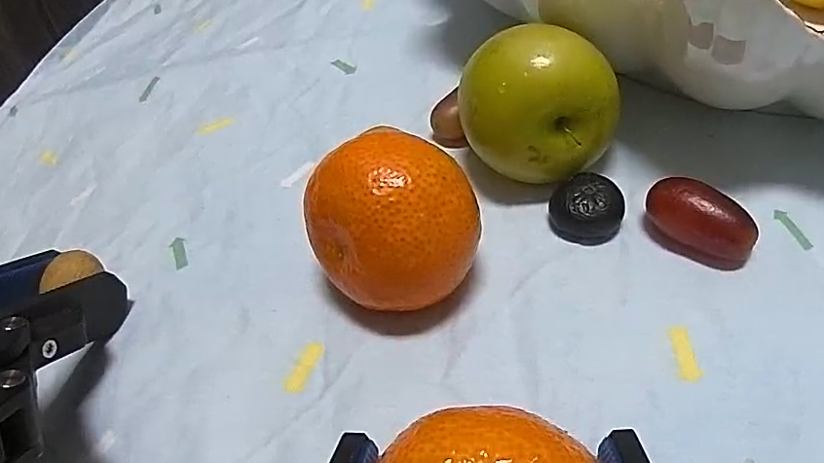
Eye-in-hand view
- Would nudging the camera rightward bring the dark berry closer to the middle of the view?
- yes
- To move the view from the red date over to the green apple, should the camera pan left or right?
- left
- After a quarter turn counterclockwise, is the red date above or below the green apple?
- above
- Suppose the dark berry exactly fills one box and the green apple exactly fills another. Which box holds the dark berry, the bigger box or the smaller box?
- the smaller box
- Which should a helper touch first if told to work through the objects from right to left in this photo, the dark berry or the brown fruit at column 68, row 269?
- the dark berry
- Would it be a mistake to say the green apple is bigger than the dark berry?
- no
